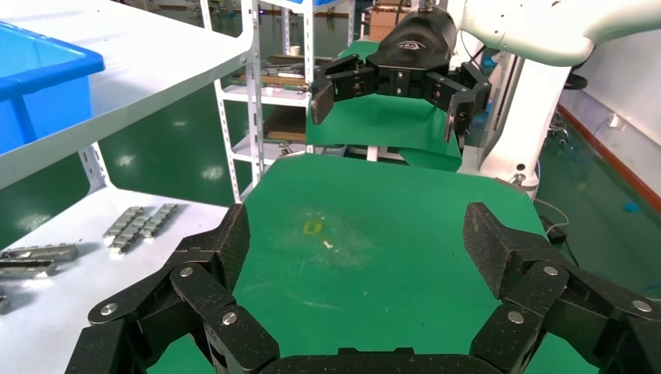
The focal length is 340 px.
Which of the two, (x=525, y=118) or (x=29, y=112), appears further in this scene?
(x=525, y=118)

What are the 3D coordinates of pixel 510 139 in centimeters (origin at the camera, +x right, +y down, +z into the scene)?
(95.0, -27.6, 178.5)

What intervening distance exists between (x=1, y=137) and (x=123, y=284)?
0.461m

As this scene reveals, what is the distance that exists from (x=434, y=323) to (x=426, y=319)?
0.040 feet

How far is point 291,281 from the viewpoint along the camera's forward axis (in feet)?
1.751

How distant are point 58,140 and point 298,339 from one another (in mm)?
349

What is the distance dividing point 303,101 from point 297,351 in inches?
52.62

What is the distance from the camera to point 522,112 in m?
1.703

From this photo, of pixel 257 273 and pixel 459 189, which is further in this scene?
pixel 459 189

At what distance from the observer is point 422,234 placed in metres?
0.646

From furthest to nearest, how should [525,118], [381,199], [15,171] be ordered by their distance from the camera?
[525,118] → [381,199] → [15,171]

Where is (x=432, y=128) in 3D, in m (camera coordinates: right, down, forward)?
(0.410, -0.253, 1.377)

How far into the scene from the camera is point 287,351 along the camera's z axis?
0.438 m

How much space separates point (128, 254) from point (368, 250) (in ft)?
1.666

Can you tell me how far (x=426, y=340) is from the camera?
0.465m

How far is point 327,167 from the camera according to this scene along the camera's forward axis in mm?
831

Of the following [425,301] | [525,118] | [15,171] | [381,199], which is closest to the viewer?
[15,171]

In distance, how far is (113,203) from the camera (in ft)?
2.815

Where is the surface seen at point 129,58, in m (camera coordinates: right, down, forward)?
(-0.295, -0.195, 0.491)

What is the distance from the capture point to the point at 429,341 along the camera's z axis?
1.516 feet

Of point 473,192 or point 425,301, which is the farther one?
point 473,192

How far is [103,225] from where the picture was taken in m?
0.784

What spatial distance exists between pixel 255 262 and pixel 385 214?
0.912 ft
